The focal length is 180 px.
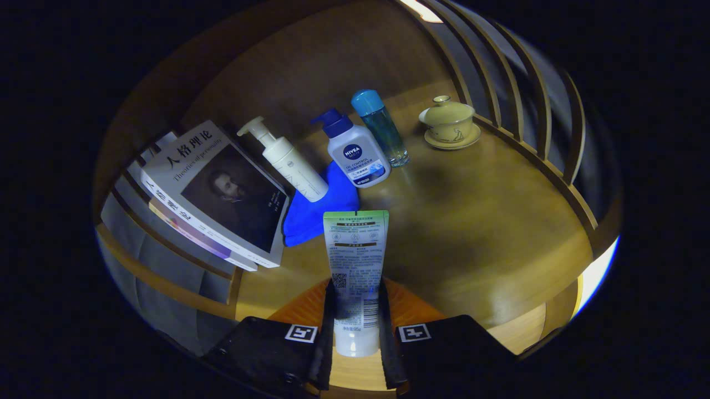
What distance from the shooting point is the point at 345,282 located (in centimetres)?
11.6

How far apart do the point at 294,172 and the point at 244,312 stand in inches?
11.85

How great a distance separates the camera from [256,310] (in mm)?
216

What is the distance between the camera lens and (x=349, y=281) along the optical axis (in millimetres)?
116

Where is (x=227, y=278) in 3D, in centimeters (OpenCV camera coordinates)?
(-25.9, 16.2, 26.0)

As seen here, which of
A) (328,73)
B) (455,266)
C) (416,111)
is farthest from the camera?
(416,111)

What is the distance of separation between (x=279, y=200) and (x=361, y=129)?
20.6cm

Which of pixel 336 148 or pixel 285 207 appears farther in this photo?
pixel 285 207

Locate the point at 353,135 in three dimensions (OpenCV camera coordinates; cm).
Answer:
(-0.7, -9.9, 20.4)

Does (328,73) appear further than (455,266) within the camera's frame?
Yes

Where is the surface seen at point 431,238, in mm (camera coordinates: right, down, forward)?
(73, 36, 174)

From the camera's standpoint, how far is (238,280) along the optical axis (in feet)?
0.903

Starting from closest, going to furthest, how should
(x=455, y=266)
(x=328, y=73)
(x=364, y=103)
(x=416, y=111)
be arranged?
(x=455, y=266) → (x=364, y=103) → (x=328, y=73) → (x=416, y=111)

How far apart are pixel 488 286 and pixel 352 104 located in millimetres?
266

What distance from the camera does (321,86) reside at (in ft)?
0.764

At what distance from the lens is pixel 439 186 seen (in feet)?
0.689

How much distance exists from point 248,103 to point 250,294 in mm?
399

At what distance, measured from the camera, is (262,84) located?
21.1cm

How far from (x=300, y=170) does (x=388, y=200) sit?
0.134 m

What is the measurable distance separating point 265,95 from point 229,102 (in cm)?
8.5

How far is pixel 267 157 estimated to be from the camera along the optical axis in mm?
229

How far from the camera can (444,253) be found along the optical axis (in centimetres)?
15.5
